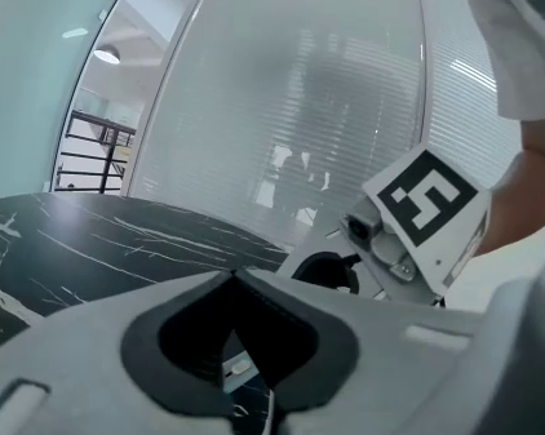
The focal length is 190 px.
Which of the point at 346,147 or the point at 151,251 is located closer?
the point at 151,251

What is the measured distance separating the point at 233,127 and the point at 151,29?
6.673 feet

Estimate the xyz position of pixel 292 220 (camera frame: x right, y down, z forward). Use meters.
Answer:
(0.071, 0.010, 0.704)

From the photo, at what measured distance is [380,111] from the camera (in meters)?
0.61

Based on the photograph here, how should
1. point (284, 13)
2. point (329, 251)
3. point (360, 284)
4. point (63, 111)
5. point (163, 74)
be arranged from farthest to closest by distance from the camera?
1. point (63, 111)
2. point (163, 74)
3. point (284, 13)
4. point (329, 251)
5. point (360, 284)

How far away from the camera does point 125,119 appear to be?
1.81m

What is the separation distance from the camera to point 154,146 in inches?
27.86

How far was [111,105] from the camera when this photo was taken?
1775 millimetres

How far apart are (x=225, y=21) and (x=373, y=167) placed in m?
0.89

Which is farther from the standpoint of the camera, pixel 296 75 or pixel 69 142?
pixel 69 142

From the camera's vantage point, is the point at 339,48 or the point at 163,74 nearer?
the point at 339,48

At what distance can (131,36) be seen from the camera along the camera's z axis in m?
1.46

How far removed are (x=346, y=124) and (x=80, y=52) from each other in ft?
5.74

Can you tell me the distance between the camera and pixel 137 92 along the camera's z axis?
1.73 m

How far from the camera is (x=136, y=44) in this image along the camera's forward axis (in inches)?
63.38

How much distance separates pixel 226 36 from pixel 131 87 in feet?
7.06

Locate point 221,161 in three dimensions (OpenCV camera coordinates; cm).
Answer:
(-19.0, -20.8, 69.4)

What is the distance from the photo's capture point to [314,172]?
2.192 feet

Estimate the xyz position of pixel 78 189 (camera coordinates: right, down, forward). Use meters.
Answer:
(-1.898, -0.197, 1.337)

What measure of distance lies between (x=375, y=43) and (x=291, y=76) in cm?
38.1

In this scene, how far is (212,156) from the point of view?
2.275ft

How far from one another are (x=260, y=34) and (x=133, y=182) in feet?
2.87

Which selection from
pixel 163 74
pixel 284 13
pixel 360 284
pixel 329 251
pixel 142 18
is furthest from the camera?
pixel 142 18
